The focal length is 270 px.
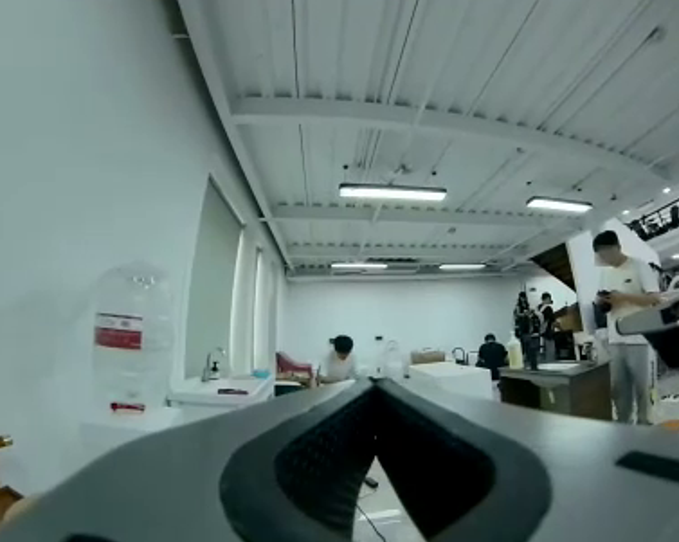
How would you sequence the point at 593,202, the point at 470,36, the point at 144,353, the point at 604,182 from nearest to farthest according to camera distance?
the point at 144,353 < the point at 470,36 < the point at 604,182 < the point at 593,202

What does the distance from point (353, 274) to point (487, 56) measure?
4.796m

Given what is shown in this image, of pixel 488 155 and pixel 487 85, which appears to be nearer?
pixel 487 85

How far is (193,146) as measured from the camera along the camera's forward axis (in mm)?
1845

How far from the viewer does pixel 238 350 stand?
350.5 cm

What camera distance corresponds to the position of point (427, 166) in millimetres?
3085

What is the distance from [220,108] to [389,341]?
500.8cm

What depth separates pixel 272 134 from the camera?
2.580m

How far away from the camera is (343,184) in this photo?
9.632 ft

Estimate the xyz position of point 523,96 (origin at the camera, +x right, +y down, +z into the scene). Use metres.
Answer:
(1.668, -1.597, 1.843)

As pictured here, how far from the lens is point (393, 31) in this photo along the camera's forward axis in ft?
4.728

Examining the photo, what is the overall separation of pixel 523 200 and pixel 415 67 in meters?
3.261

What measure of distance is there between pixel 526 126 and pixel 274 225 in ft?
12.762

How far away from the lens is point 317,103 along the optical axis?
2086mm

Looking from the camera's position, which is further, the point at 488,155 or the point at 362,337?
the point at 362,337

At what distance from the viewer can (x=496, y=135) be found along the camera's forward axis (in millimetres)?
2149

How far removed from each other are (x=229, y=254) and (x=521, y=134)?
3.711 metres

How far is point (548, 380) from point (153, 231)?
2.880m

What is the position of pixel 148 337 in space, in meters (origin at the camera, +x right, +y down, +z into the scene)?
(-0.642, 0.233, 0.831)

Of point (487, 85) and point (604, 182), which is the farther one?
point (604, 182)

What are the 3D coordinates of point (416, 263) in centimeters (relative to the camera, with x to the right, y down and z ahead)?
(163.3, -13.8, 558.7)

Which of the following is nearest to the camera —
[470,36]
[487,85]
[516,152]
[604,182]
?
[470,36]

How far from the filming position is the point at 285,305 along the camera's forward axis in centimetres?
583.9
